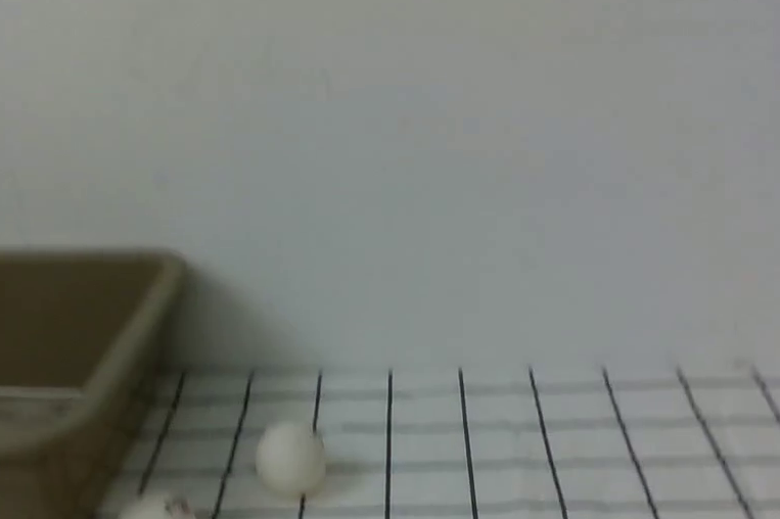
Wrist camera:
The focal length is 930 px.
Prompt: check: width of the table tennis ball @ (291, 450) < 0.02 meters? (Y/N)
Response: N

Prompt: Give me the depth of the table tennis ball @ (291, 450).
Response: 20.1 inches

